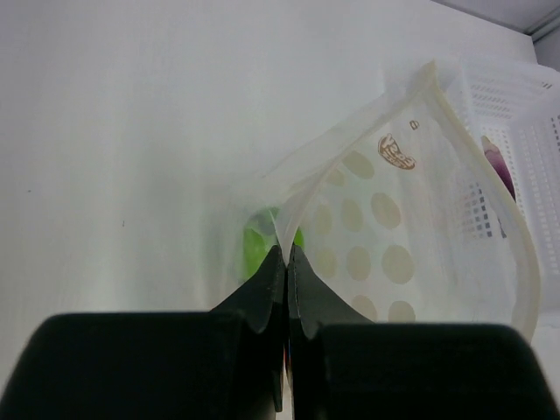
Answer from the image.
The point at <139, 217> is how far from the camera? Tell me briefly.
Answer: Around 34.3 centimeters.
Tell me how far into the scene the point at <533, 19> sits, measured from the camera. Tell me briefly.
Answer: Approximately 69.9 centimeters.
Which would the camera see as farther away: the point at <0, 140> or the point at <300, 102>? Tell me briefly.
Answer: Farther: the point at <300, 102>
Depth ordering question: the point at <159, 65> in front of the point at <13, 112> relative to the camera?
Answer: No.
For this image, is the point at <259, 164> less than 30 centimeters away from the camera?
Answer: No.
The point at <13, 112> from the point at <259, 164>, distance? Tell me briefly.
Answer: Approximately 24.7 centimeters.
